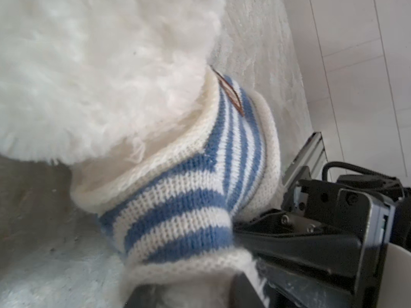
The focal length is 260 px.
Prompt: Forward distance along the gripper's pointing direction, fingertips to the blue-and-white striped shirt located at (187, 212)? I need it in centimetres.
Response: 1.0 cm

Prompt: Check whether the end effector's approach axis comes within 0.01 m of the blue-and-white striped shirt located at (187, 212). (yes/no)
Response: No

